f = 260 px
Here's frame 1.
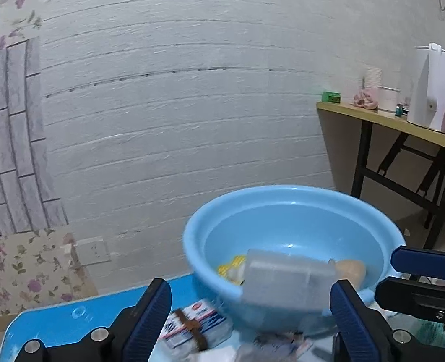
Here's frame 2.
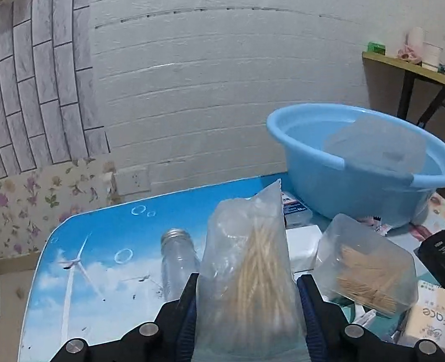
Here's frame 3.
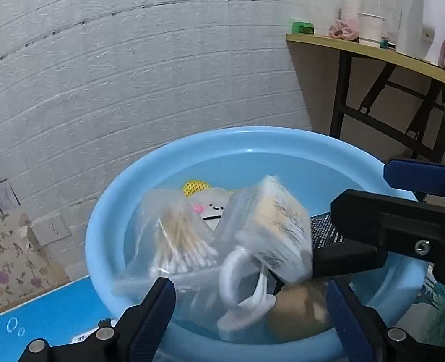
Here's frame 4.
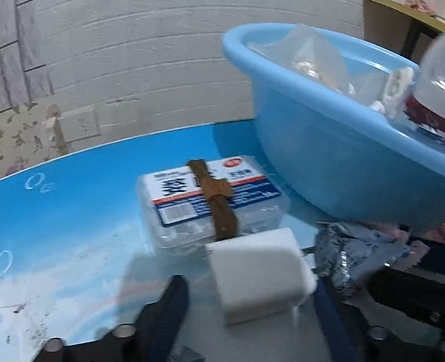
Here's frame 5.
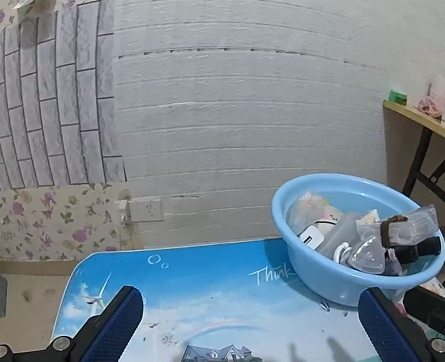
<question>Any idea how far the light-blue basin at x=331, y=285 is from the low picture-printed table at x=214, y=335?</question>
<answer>approx. 6 inches</answer>
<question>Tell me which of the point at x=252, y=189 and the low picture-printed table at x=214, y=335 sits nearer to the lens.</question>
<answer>the low picture-printed table at x=214, y=335</answer>
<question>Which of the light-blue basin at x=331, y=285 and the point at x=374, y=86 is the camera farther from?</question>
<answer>the point at x=374, y=86</answer>
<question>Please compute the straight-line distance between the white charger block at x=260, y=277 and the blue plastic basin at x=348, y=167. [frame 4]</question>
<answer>approx. 3 inches</answer>
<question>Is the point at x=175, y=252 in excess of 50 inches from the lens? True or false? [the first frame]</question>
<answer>false</answer>
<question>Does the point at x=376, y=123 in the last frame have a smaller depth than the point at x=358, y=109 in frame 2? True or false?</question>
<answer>false</answer>
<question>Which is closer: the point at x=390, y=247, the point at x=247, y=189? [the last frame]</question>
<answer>the point at x=390, y=247</answer>
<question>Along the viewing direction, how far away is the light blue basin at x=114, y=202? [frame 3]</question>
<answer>approx. 8 inches</answer>
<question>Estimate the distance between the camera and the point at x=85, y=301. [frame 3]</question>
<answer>approx. 9 inches</answer>
